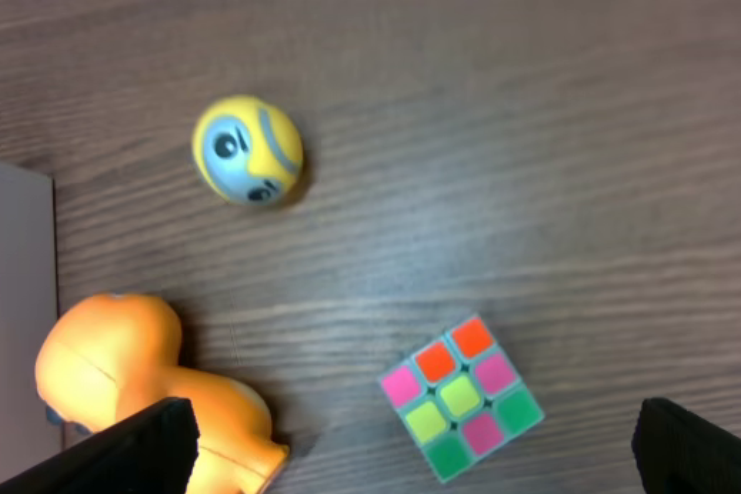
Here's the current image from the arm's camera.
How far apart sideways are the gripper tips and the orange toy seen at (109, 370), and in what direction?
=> 14.3 cm left
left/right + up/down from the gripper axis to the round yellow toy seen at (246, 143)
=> 8.2 cm left; 2.6 cm up
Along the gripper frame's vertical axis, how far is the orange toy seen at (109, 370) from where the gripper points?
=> 7.0 cm down
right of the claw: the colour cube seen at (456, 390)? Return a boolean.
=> true
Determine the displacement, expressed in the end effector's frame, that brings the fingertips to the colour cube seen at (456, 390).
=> 2.1 cm right; 7.1 cm down; 9.3 cm forward
